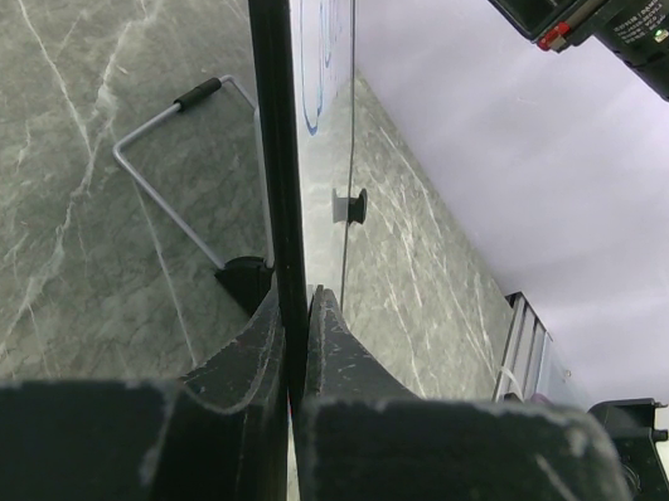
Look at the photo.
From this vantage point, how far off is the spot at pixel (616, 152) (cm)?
57.3
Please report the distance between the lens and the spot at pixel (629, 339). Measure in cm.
67.9
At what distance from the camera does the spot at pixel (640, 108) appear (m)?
0.544
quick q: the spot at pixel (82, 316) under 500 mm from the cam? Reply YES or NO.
YES
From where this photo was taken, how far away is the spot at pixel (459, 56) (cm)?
59.0
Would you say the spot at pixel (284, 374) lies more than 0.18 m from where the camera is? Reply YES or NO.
NO
